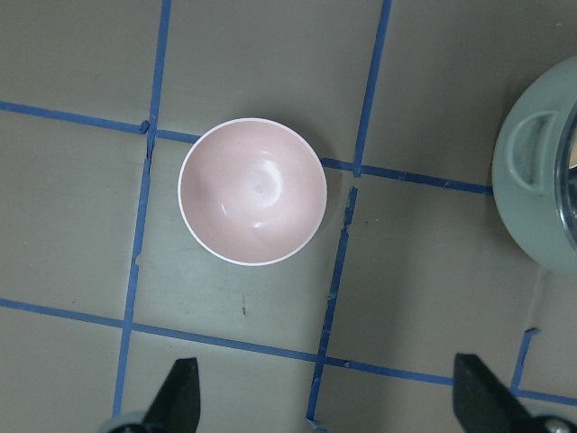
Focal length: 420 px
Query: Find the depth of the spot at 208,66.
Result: Around 46.7 cm
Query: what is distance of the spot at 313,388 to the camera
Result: Around 51.5 cm
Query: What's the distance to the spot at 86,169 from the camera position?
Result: Around 48.4 cm
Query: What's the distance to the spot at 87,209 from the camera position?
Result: Around 49.1 cm
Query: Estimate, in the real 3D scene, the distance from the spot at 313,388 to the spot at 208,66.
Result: Around 40.0 cm
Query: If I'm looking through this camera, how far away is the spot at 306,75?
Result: Around 46.5 cm
